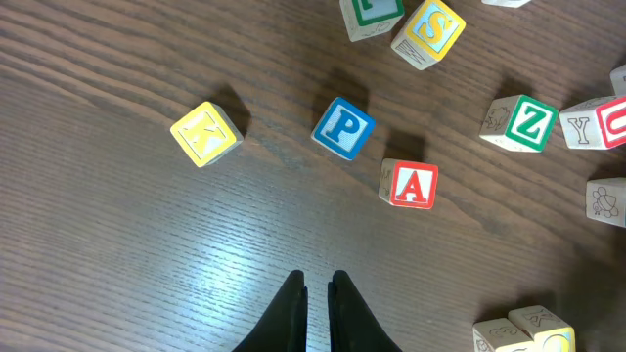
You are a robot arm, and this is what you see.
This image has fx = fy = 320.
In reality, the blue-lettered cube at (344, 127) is 3.1 cm wide.
